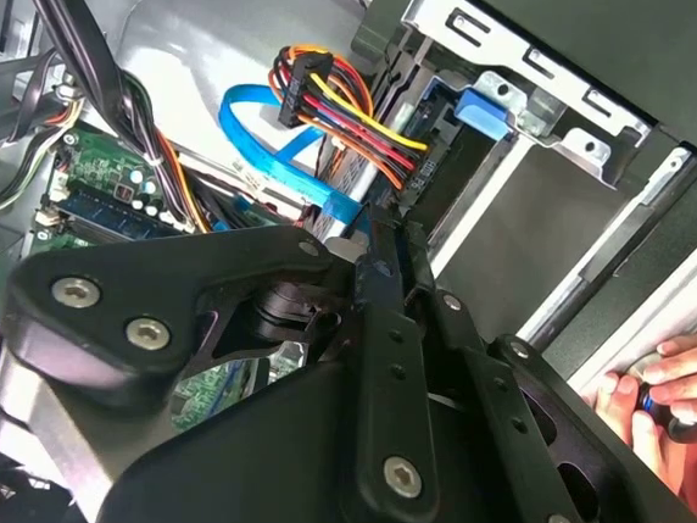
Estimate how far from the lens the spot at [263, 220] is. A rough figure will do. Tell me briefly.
The scene depth at the spot at [263, 220] is 285 millimetres.

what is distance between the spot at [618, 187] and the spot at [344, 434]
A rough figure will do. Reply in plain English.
Straight-line distance, the spot at [618, 187] to the spot at [344, 434]: 129 millimetres.

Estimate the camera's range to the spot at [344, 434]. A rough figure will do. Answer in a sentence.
The camera is separated from the spot at [344, 434] by 74 millimetres.

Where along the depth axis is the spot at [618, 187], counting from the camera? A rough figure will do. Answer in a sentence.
Relative to the camera, the spot at [618, 187] sits at a depth of 154 millimetres.

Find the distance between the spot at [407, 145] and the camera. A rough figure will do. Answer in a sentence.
The camera's distance to the spot at [407, 145] comes out to 156 millimetres.

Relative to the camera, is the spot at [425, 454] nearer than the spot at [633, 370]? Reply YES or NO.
YES.

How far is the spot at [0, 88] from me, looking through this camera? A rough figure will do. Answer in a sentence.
The spot at [0, 88] appears at a camera distance of 211 millimetres.

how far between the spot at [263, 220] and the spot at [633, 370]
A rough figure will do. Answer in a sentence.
Measured point to point, the spot at [263, 220] and the spot at [633, 370] are 336 millimetres apart.

